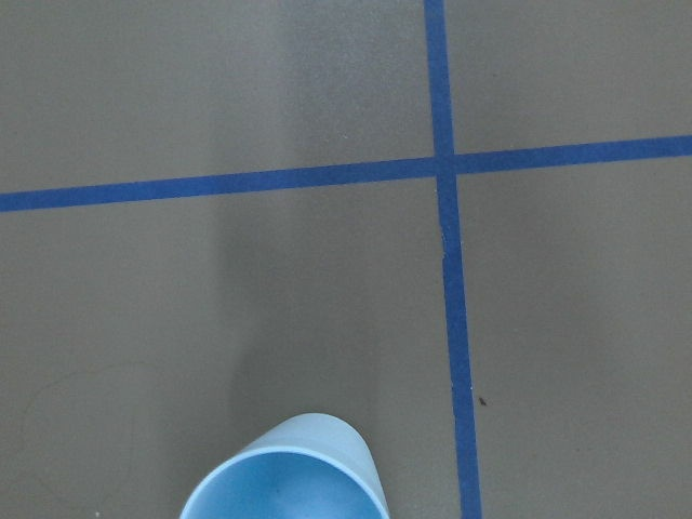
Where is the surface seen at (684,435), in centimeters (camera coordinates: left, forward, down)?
(-16.5, 24.2, 8.7)

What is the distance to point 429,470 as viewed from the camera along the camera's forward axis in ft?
0.817

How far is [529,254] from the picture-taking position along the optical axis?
24.9 centimetres

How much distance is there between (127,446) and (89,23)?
226mm

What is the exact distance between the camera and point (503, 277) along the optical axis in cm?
25.0

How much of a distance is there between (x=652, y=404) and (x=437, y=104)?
18.3 cm

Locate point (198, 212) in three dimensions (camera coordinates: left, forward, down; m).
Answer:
(0.077, 0.260, -0.024)

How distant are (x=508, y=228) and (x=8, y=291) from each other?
0.265 metres

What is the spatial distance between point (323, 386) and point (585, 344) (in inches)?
5.19

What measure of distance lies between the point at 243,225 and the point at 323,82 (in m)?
0.085

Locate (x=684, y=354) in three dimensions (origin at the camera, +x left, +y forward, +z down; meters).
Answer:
(-0.166, 0.243, 0.047)

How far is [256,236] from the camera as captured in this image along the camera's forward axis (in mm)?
258

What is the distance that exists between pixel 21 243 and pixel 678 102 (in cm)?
34.7

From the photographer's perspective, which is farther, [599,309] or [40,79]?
[40,79]

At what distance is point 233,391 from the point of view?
10.10 inches

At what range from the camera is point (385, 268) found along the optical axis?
253mm

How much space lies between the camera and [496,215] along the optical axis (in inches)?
9.87

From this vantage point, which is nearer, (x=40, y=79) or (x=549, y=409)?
(x=549, y=409)

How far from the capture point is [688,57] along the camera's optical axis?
0.247m

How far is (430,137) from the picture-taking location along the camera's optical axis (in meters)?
0.254
